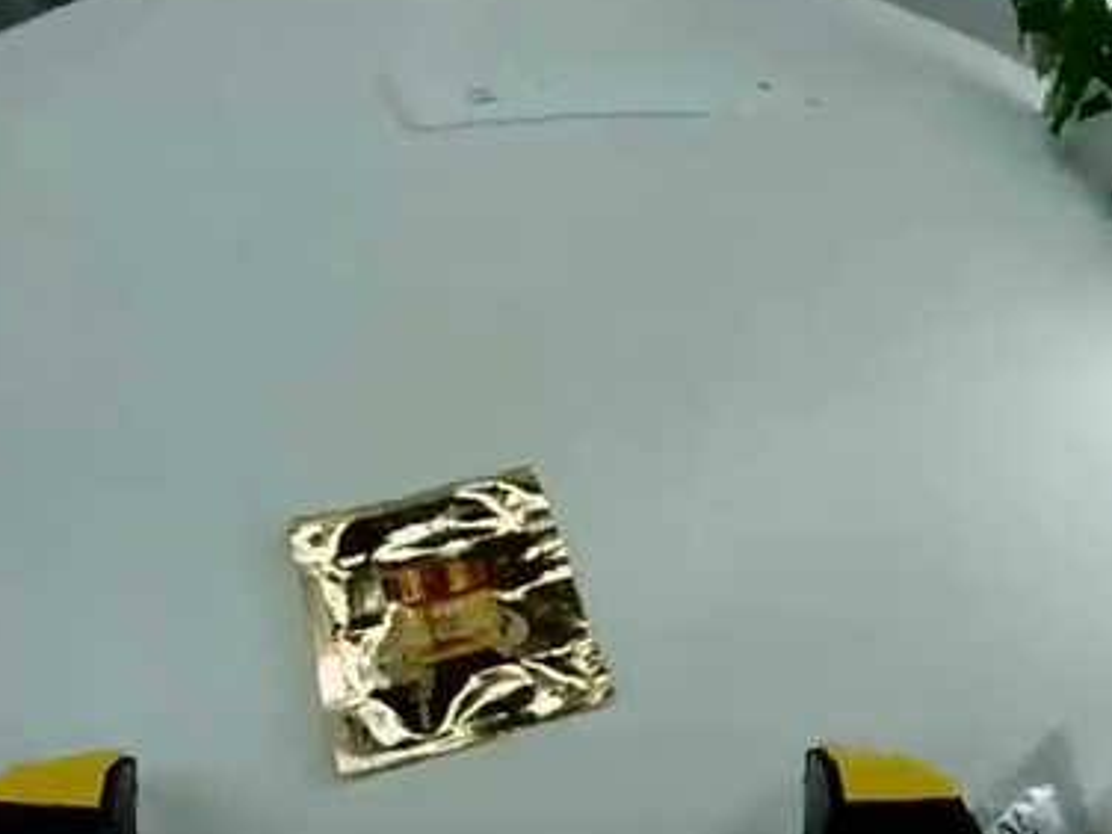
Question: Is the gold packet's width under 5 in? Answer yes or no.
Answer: Yes

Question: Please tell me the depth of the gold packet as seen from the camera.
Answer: Roughly 5.5 in

